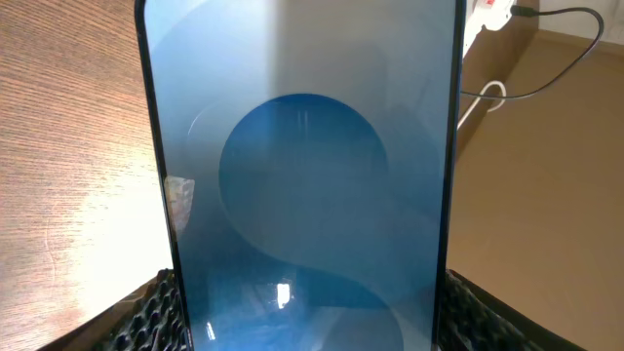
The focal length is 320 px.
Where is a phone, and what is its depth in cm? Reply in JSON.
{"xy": [302, 88], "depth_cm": 7.9}
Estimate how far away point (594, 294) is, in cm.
66.0
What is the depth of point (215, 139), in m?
0.081
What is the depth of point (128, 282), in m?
0.289
